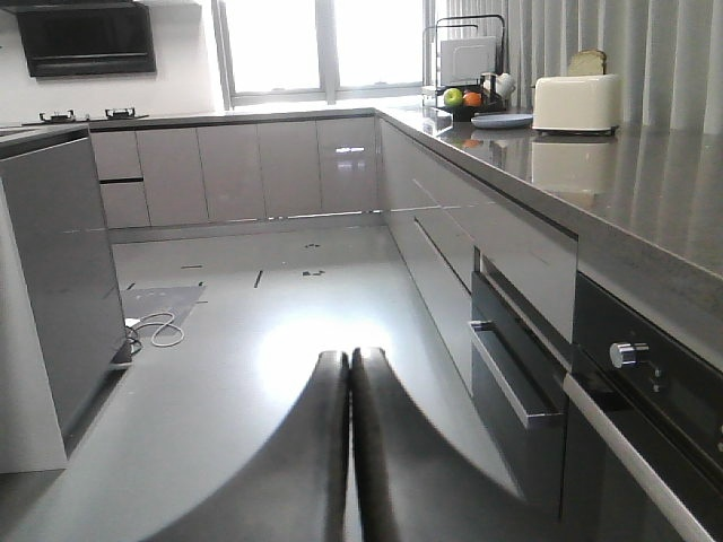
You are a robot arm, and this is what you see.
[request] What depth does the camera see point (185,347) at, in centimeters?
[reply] Around 228.2 cm.
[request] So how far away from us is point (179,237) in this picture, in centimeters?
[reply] Around 390.8 cm.
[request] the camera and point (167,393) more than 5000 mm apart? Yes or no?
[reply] No.
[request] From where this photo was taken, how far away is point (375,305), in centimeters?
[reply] Around 259.0 cm.
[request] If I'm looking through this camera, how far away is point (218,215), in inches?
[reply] Around 153.0 in.
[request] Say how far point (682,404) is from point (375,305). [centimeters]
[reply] Around 199.1 cm.
